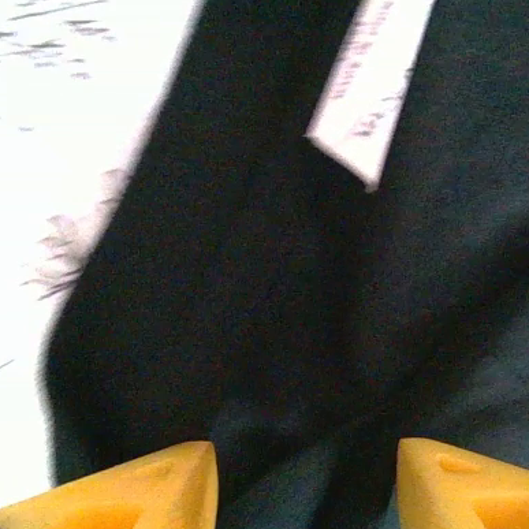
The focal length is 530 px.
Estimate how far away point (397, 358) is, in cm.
10.5
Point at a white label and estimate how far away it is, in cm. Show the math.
Position in the image: (380, 63)
Edge pixels: (344, 43), (414, 67)
Size in the image = sqrt((414 - 344)**2 + (67 - 43)**2) = 74 px
Actual size ~ 1.3 cm
Depth = focal length * actual size / size in the image = 530 * 1.3 / 74 = 9.3 cm
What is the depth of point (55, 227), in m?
0.085
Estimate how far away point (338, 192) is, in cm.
9.7
